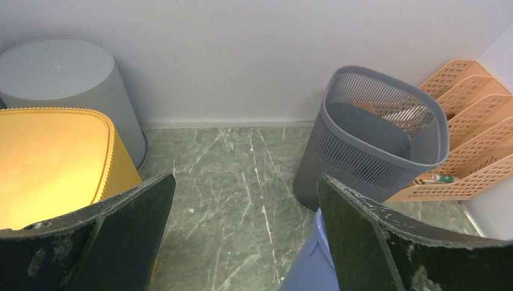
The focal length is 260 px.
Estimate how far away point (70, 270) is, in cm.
6.7
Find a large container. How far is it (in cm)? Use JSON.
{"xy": [66, 165], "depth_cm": 33.0}
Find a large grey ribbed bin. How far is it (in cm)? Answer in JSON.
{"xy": [380, 105], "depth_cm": 64.7}
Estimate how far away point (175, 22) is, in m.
0.574
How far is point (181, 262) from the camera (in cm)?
55.7
